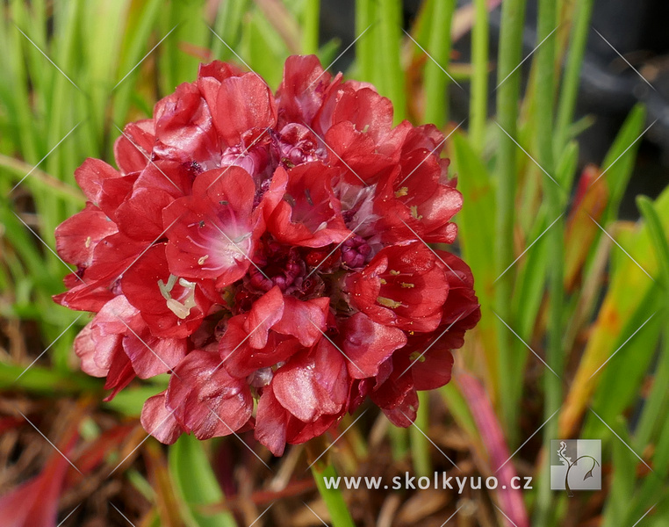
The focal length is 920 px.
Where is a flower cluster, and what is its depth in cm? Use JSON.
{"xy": [269, 256], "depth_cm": 9.4}
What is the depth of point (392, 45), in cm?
12.0
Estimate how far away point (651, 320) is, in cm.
13.1
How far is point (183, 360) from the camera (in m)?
0.094
